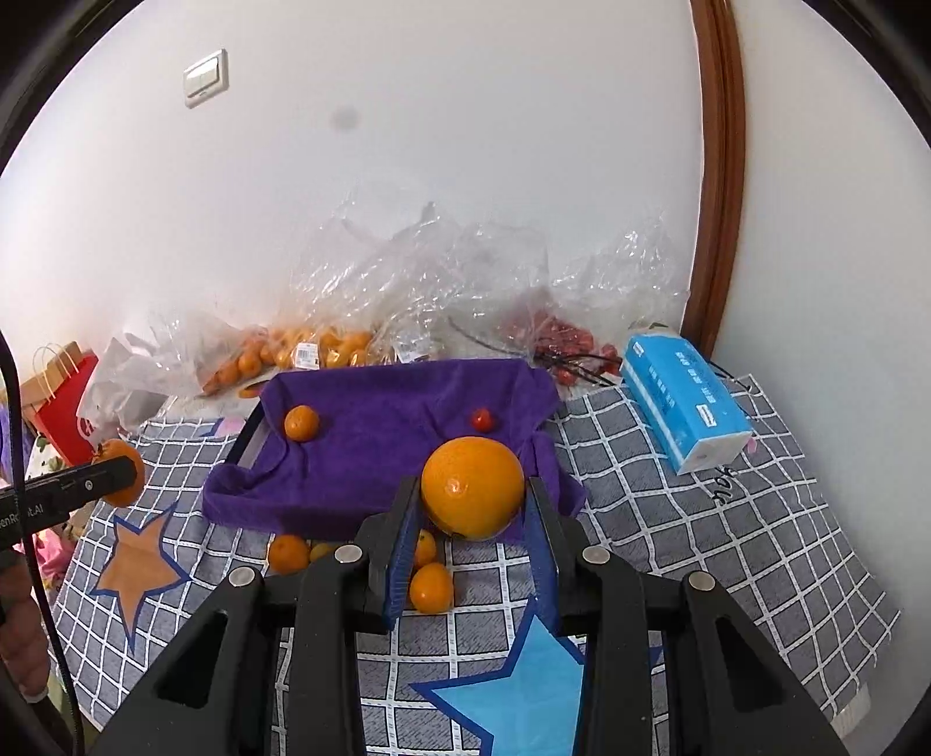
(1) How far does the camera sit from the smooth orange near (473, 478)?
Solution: Roughly 10.2 cm.
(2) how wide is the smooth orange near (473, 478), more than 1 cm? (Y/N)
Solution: Y.
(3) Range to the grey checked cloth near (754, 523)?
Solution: Roughly 23.6 cm.
